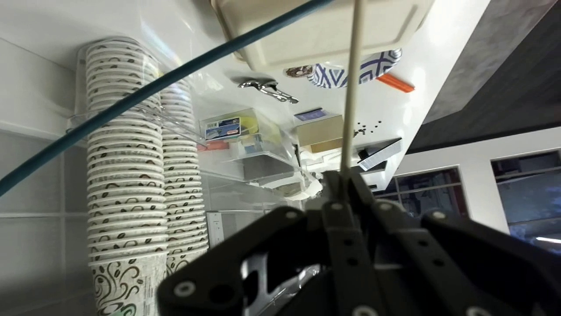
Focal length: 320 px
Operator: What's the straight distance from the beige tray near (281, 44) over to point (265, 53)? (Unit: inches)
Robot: Roughly 0.8 in.
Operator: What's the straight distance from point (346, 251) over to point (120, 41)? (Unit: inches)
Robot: Roughly 16.3 in.
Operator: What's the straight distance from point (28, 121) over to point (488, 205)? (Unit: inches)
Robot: Roughly 235.0 in.
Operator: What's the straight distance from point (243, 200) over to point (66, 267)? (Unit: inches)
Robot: Roughly 24.4 in.
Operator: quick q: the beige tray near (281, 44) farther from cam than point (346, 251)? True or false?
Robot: True.
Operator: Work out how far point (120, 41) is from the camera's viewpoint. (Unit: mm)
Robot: Roughly 398 mm.
